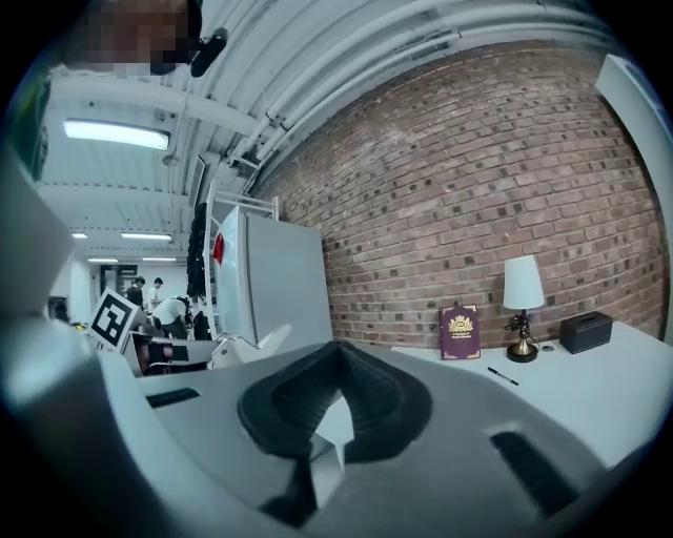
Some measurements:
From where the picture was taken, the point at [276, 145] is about 1.28 meters away.
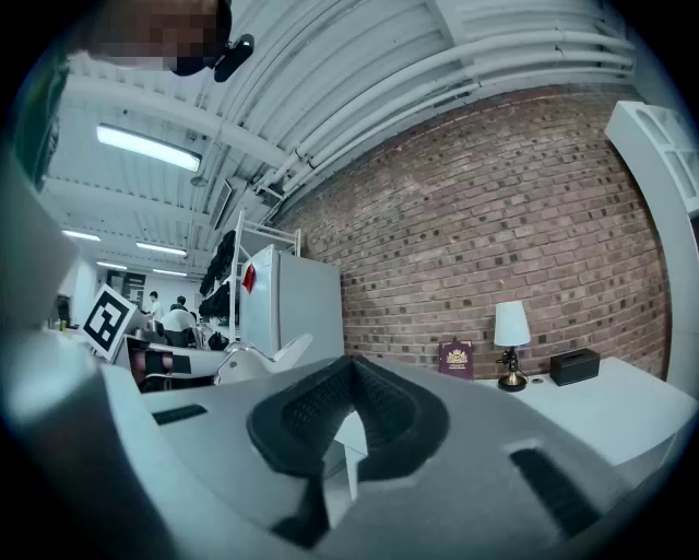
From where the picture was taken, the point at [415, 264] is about 0.94 meters away.
